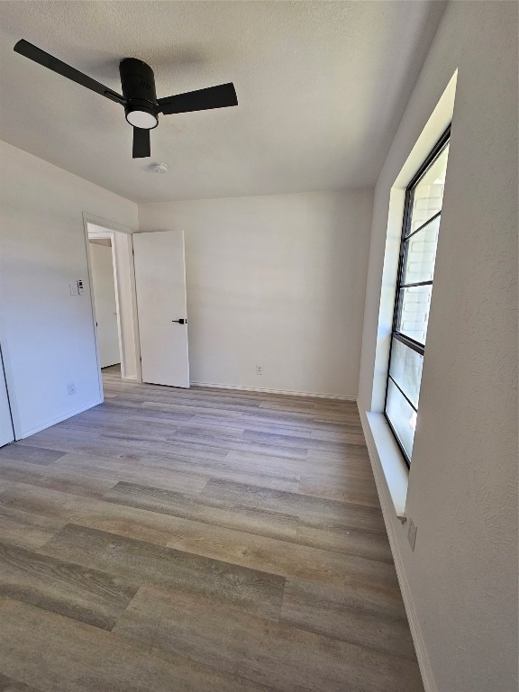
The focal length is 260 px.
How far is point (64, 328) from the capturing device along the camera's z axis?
2.86 m

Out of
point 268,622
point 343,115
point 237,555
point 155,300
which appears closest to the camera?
point 268,622

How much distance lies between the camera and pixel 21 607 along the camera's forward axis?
1.16 meters

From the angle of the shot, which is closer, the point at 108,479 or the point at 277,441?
the point at 108,479

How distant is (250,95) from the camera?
5.36 ft

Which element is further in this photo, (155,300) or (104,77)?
(155,300)

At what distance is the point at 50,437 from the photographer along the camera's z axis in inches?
99.5

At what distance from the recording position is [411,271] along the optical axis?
2.01m

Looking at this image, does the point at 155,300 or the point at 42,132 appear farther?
the point at 155,300

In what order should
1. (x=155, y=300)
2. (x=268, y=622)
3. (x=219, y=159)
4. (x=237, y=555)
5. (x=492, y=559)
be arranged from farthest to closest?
(x=155, y=300), (x=219, y=159), (x=237, y=555), (x=268, y=622), (x=492, y=559)

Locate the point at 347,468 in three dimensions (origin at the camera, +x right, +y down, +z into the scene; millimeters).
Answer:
(696, 975, 2100)

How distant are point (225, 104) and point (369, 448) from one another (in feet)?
8.47

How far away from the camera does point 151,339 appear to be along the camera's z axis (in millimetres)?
3885

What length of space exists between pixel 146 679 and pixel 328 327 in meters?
3.15

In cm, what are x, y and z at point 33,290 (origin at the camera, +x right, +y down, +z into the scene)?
(-216, -53, 254)

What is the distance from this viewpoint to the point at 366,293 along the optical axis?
124 inches

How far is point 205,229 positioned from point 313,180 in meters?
1.50

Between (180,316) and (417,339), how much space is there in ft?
9.63

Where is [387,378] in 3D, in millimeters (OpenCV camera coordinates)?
(1141, 292, 2355)

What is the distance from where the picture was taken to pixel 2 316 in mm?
2311

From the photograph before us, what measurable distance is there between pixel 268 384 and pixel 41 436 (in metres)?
2.55

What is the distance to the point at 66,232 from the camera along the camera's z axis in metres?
2.79

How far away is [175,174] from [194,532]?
3.14m
